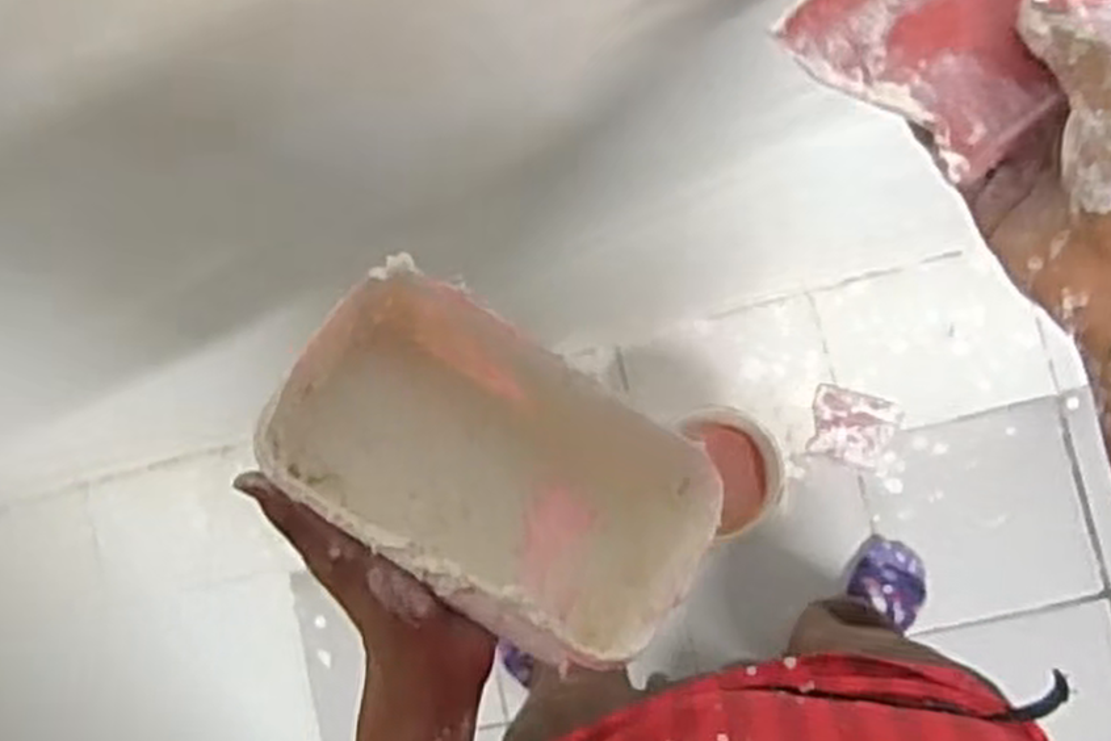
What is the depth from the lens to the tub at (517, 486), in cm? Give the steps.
Opposite edges: (305, 345), (684, 598)
Physical span across the view ~ 20.0 cm
Apparent span = sqrt((684 - 305)**2 + (598 - 345)**2) = 456 px
Focal length ~ 1040 px
Distance = focal length * physical span / apparent span = 1040 * 20.0 / 456 = 45.6 cm
